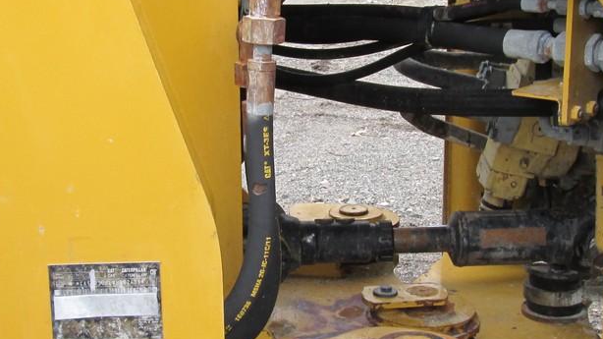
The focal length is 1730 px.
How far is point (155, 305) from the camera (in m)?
2.267
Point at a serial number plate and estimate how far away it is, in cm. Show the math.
Pixel: (106, 303)
Endpoints: (53, 303), (159, 303)
Size in pixels = 159 - 53 = 106 px
Physical size ≈ 13.8 cm
Depth = focal length · physical size / size in pixels = 1730 · 13.8 / 106 = 225.2 cm
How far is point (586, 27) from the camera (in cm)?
244.0
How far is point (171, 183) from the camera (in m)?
2.227
